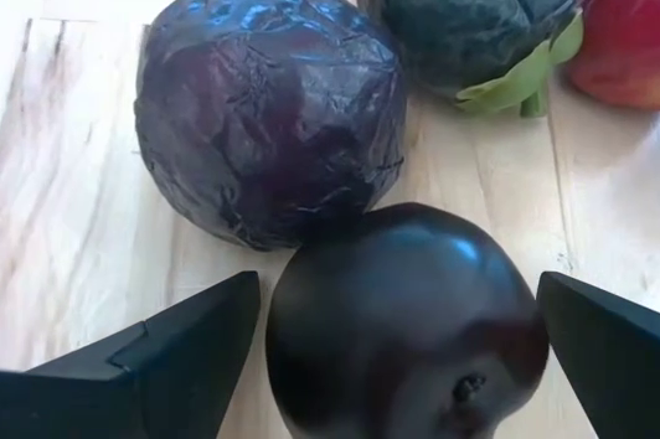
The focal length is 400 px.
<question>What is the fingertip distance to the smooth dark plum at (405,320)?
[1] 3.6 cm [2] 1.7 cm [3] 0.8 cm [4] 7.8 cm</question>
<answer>1</answer>
